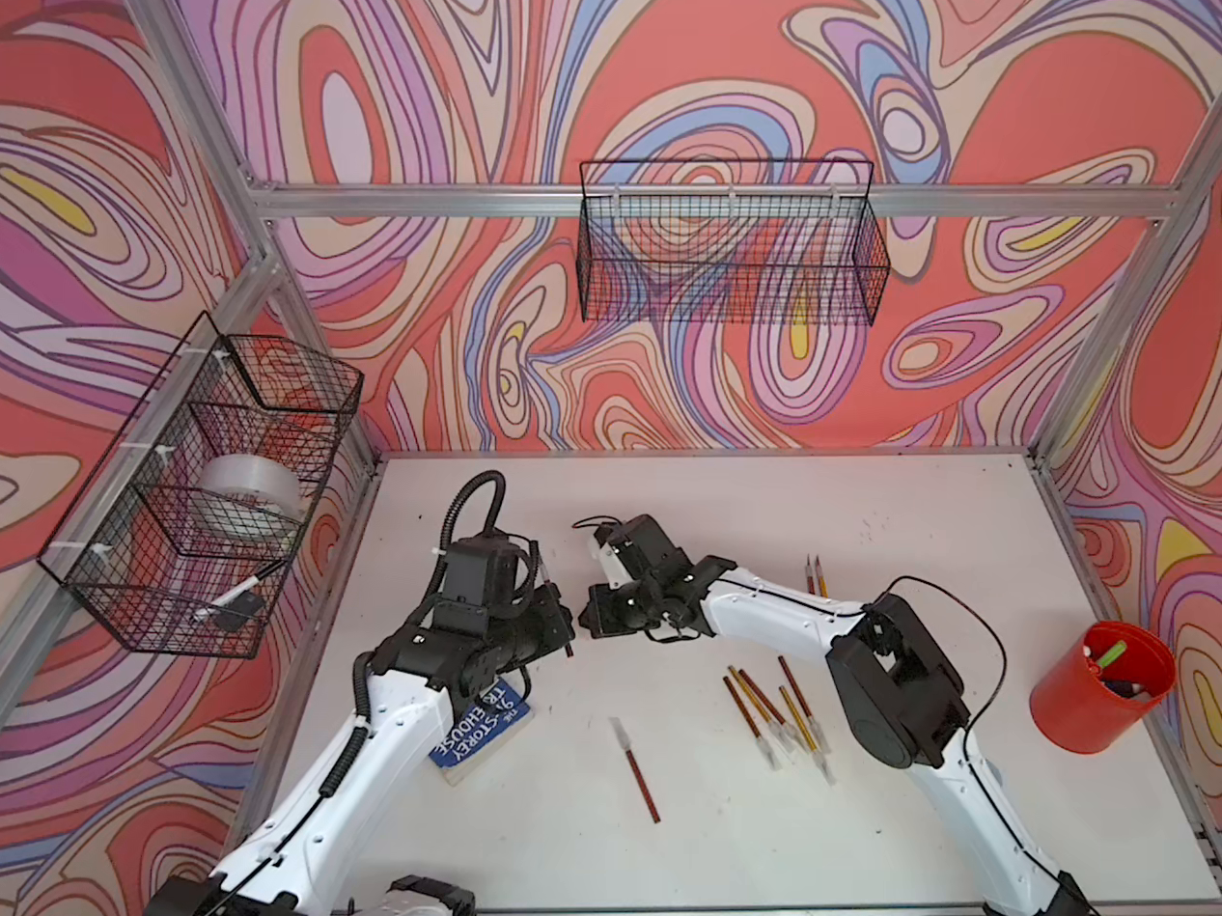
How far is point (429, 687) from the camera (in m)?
0.54
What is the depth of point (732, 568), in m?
0.76
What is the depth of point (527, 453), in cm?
125.6
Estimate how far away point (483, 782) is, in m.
0.88
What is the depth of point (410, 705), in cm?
52.3
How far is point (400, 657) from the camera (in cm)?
56.4
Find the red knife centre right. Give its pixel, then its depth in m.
(822, 742), 0.900 m
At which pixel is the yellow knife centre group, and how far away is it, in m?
(731, 670), 0.962 m
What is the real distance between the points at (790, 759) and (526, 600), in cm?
39.9
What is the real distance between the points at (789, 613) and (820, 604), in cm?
3.2
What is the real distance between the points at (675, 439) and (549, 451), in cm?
22.4
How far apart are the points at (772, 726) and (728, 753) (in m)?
0.07
